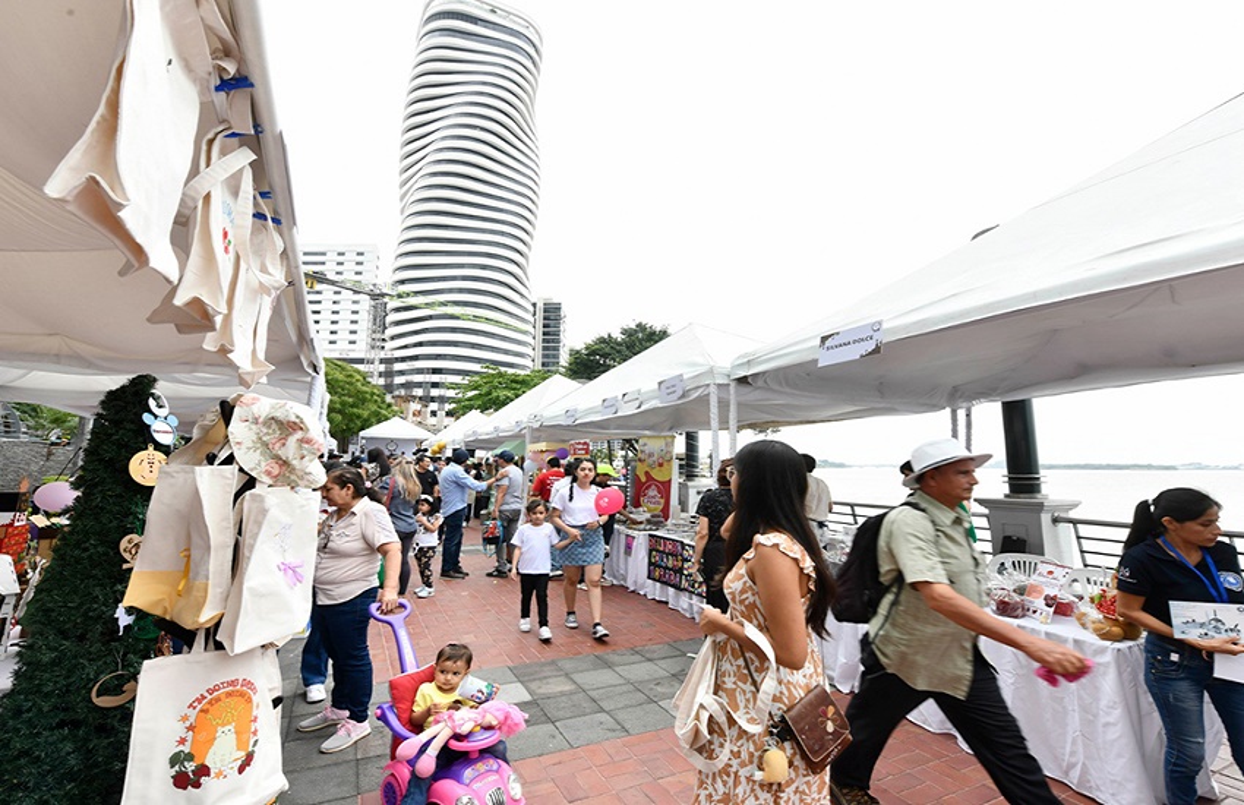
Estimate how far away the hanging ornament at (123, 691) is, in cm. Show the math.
Opposite edges: (90, 690), (137, 689)
Physical size ≈ 15.4 cm
Size in pixels = √((137 − 90)² + (690 − 689)²) = 47 px
Focal length ≈ 580 px
Depth = focal length × physical size ÷ size in pixels = 580 × 15.4 ÷ 47 = 190.0 cm
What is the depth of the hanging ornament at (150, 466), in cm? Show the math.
Opposite edges: (153, 445), (135, 482)
Physical size ≈ 14.0 cm
Size in pixels = √((153 − 135)² + (482 − 445)²) = 41 px
Depth = focal length × physical size ÷ size in pixels = 580 × 14.0 ÷ 41 = 198.0 cm
